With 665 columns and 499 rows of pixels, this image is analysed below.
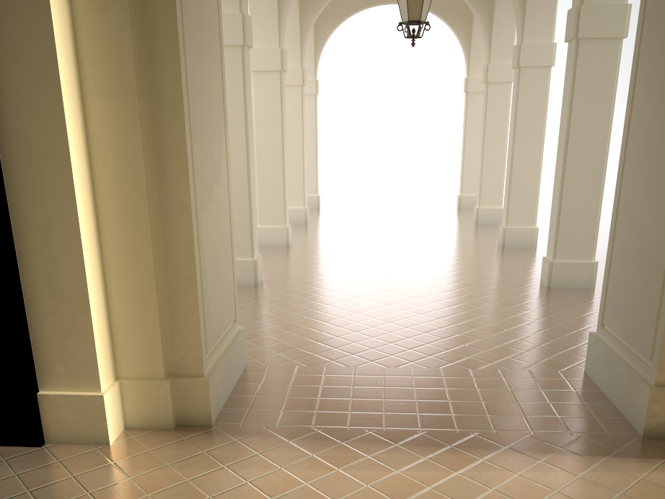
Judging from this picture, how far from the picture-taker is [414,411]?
5409 mm

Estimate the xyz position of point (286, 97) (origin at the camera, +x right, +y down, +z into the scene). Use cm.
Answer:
(-120, -392, 1737)

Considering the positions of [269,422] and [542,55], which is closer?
[269,422]

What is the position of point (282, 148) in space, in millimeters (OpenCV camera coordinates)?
(-1059, -2084, 13803)

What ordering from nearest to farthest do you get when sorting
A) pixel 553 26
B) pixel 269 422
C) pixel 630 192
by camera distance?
pixel 269 422, pixel 630 192, pixel 553 26

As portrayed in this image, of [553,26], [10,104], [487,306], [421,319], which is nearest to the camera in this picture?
[10,104]

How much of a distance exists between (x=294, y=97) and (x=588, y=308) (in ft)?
35.4

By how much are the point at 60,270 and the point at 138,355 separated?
0.90m

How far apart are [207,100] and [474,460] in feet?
11.7

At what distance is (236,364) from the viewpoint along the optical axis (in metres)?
6.13

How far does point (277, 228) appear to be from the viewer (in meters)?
14.0

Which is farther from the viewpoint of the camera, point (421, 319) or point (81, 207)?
point (421, 319)

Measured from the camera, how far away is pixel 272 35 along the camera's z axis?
528 inches

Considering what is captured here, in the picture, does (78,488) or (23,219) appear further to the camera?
(23,219)

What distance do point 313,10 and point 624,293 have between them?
13.4 meters

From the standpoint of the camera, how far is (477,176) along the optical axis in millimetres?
21129

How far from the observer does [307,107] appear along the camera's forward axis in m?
21.1

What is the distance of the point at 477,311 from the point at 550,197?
701 inches

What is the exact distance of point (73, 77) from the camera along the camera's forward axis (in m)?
4.58

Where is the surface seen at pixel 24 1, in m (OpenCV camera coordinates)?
(-1.98, -1.57, 4.33)

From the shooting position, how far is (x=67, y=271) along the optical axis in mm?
4622

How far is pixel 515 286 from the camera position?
33.3ft

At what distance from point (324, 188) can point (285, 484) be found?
26.2 meters
